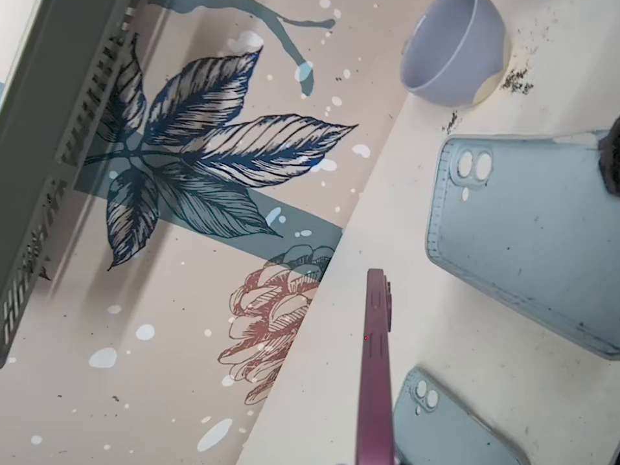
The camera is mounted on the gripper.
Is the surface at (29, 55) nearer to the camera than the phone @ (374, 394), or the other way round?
Pretty sure it's the phone @ (374, 394).
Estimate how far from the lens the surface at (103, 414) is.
The depth is 67.1 cm.
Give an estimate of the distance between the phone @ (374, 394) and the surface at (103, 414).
Around 67.3 cm, point to point.
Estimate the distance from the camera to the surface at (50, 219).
Close to 44.2 cm.
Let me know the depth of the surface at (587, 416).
Maybe 25.8 cm.
